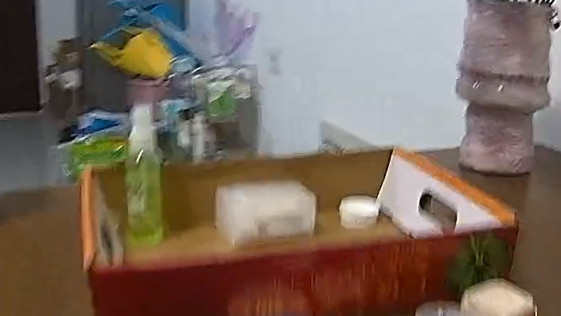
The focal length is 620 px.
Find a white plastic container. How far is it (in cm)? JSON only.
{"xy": [265, 208], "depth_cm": 57.8}
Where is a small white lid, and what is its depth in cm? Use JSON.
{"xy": [360, 210], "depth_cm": 63.0}
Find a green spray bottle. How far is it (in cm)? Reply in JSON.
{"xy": [144, 188], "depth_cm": 56.0}
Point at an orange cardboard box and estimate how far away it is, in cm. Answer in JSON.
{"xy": [303, 289], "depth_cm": 42.2}
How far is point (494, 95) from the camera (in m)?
0.772
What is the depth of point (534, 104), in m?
0.771
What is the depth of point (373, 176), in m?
0.661
